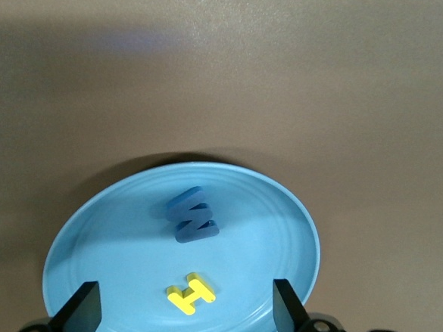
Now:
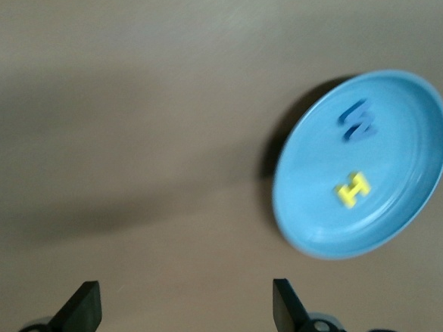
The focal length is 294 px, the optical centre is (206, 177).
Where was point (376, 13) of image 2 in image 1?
[219, 69]
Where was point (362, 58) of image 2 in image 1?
[199, 129]
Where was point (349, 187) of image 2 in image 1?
[185, 293]
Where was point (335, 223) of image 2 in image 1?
[168, 328]
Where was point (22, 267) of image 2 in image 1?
out of view
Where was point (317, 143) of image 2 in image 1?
[131, 234]
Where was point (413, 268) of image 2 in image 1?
out of view
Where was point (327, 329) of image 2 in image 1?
on the gripper
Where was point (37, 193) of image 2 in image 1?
out of view
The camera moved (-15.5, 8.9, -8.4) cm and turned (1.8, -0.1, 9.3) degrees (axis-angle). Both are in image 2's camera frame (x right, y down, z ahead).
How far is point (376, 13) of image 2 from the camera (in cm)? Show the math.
In image 1: (219, 69)
Lens distortion: small
Corrected for the turn = (219, 69) rotated by (-1.8, 0.1, -9.3) degrees = (203, 79)
Shift in x = 203 - 376 = -173 px
Pixels from centre = 203 - 206 = -3 px
Depth = (focal length × move right - pixels from centre × move ahead) / shift = (294 × (-15.5) - (-3) × (-8.4)) / (-173) = (-4557 - 25.2) / (-173) = -4582.2 / (-173) = 26.5 cm
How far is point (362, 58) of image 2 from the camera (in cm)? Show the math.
In image 1: (199, 129)
Lens distortion: small
Corrected for the turn = (199, 129) rotated by (-1.8, 0.1, -9.3) degrees = (193, 140)
Shift in x = 193 - 362 = -169 px
Pixels from centre = 193 - 206 = -13 px
Depth = (focal length × move right - pixels from centre × move ahead) / shift = (294 × (-15.5) - (-13) × (-8.4)) / (-169) = (-4557 - 109.2) / (-169) = -4666.2 / (-169) = 27.6 cm
